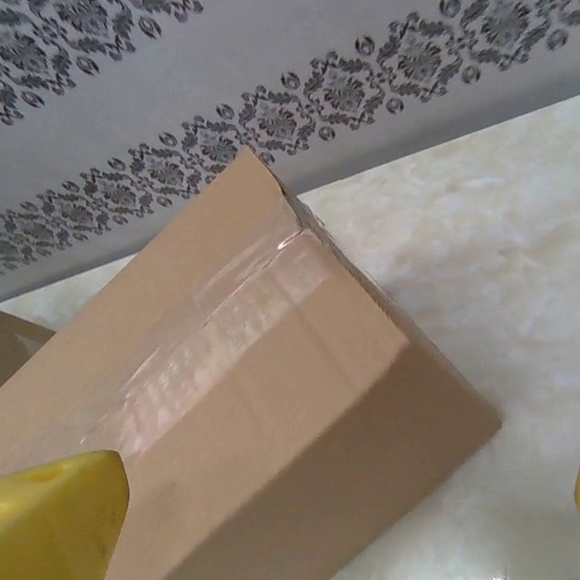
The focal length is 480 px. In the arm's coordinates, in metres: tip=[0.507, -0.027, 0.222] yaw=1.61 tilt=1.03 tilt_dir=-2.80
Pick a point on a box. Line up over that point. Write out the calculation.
Box: at (280, 413)
Spot straight below the gripper: (522, 525)
Offset right in the picture ≈ -0.045 m
Offset up in the picture ≈ 0.028 m
Picture right, in the arm's axes = (cos(yaw), sin(yaw)) = (cos(1.61), sin(1.61)) = (-0.039, 0.999)
Picture up, in the arm's axes = (-sin(yaw), cos(yaw)) = (-0.999, -0.039)
Move = offset right * picture right + offset up * picture up = -0.045 * (-0.039, 0.999) + 0.028 * (-0.999, -0.039) = (-0.026, -0.046) m
Goal = tip + move = (0.507, -0.027) + (-0.026, -0.046) = (0.481, -0.073) m
Distance to move = sqrt((-0.026)^2 + (-0.046)^2) = 0.053 m
Lined up already (within 0.02 m)? 0.053 >= 0.02, so no
